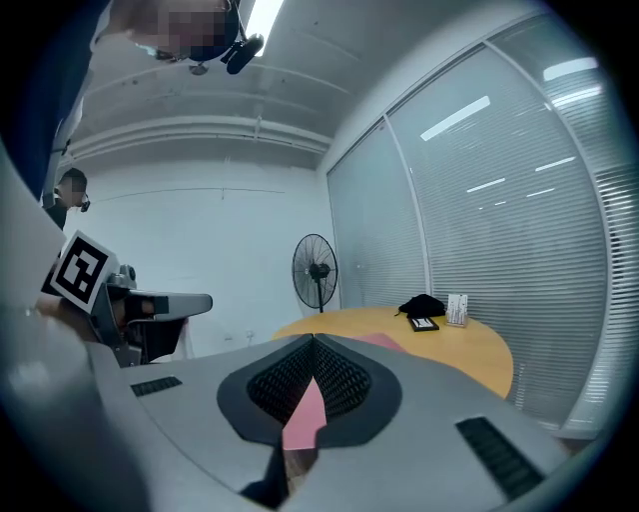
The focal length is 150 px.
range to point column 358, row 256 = 145 cm
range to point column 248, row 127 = 125 cm
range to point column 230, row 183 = 151 cm
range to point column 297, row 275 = 156 cm
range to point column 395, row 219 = 106 cm
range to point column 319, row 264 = 153 cm
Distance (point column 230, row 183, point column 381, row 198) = 165 cm
